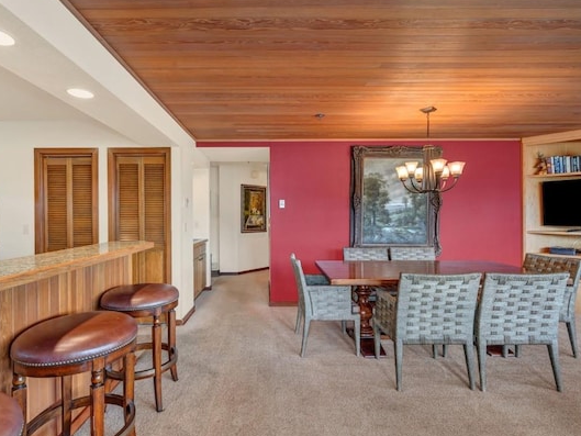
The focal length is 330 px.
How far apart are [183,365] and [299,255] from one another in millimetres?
2222

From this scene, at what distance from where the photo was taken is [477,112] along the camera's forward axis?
3.45m

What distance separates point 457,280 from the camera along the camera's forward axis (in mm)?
2293

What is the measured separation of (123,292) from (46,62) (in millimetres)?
1374

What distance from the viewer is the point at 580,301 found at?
431 centimetres

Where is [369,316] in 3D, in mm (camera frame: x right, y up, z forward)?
(748, -948, 3199)

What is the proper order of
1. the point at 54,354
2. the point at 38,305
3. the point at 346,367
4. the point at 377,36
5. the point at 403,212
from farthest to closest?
1. the point at 403,212
2. the point at 346,367
3. the point at 377,36
4. the point at 38,305
5. the point at 54,354

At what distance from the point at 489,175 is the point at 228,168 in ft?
14.9

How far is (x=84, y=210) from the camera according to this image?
350 centimetres

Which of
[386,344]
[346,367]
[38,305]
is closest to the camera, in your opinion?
[38,305]

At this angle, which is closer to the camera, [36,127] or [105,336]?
[105,336]

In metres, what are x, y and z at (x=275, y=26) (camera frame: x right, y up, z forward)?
(-0.09, 1.05, 1.80)

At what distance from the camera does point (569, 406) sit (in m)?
2.22

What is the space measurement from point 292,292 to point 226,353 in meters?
1.72

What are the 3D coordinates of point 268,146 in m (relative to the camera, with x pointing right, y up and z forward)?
(-0.31, 0.98, 4.49)

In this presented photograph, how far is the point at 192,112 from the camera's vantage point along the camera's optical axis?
3.20m

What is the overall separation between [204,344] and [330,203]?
7.96ft

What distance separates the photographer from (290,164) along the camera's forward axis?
4.50 meters

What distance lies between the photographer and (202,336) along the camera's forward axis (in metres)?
3.29

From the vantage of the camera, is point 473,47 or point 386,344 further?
point 386,344

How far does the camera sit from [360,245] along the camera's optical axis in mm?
4497

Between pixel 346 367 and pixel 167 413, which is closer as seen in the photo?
pixel 167 413

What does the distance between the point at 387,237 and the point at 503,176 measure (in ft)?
5.92
